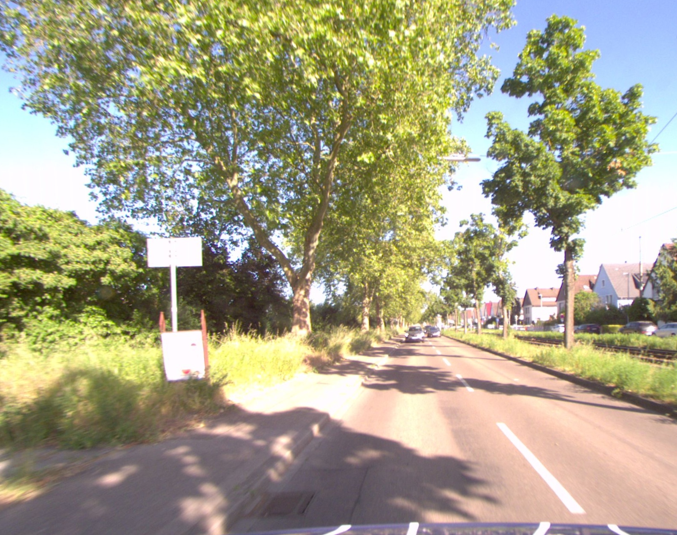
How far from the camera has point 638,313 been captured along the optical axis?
3641 centimetres

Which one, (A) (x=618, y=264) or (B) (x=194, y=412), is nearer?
(B) (x=194, y=412)

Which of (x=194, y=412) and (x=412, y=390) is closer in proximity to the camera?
(x=194, y=412)

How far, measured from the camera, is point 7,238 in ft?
40.3

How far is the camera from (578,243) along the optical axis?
1237 cm

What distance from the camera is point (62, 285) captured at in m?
11.9

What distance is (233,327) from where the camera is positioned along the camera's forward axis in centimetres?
2202

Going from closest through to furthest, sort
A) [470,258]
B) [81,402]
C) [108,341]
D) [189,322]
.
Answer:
[81,402] < [108,341] < [189,322] < [470,258]

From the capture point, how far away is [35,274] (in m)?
12.9

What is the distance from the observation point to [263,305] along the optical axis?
2060cm

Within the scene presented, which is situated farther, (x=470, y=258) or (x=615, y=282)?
(x=615, y=282)

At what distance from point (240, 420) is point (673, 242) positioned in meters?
44.1

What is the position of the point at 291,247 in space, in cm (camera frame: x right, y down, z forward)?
(-365, -159, 3678)

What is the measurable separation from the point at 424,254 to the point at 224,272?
2338 cm

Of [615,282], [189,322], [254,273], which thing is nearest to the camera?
[189,322]

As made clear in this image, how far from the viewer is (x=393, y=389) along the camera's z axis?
9.72 metres

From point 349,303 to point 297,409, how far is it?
44.3 metres

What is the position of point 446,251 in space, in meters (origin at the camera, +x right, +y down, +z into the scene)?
(8.98, -1.31, 30.81)

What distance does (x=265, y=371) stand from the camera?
910 centimetres

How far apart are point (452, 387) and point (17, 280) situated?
11.4 meters

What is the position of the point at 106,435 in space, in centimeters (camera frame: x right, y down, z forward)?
(-273, 207, 508)

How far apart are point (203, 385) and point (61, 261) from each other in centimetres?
727

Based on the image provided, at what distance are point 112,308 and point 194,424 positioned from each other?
10035 mm
